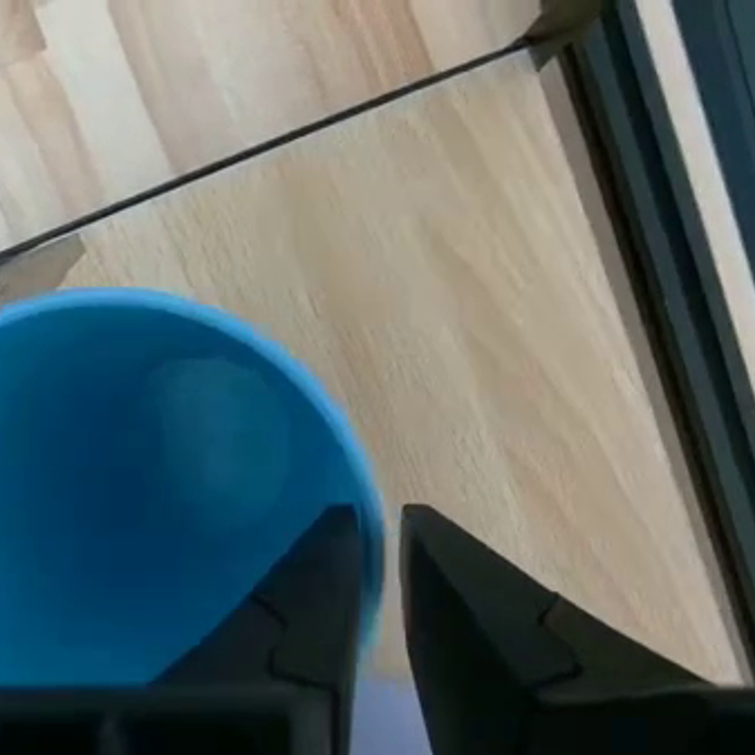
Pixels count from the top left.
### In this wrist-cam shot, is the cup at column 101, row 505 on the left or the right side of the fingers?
Left, no doubt.

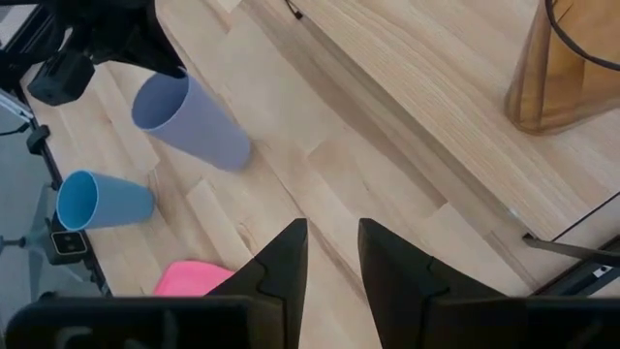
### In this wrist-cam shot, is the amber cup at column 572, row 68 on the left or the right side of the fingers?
Right, no doubt.

